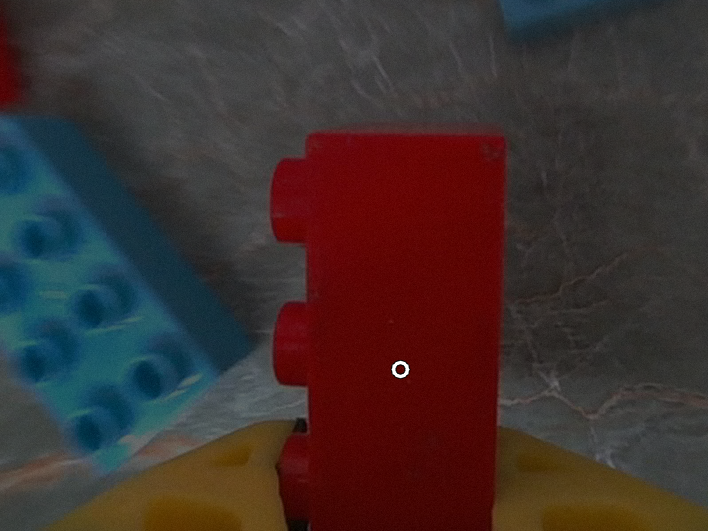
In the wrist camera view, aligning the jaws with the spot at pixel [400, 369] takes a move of 0.0 centimeters to the left and 2.9 centimeters up.
